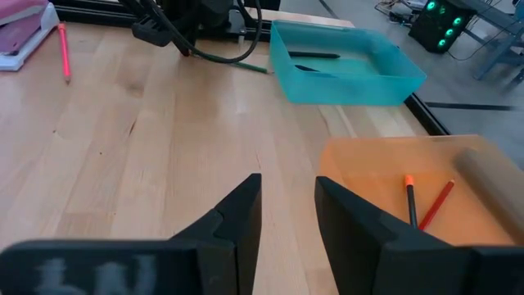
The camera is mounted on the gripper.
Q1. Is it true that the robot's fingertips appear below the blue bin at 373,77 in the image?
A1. yes

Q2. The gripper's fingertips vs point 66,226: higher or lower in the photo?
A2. higher

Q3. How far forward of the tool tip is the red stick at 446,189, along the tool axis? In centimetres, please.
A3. 23.2 centimetres

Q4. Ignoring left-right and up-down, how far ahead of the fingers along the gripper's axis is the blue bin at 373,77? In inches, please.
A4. 14.3 inches

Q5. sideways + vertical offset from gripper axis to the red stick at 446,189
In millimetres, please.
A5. 248 millimetres to the right, then 133 millimetres down

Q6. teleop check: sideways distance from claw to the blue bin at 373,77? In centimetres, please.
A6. 17.4 centimetres to the right

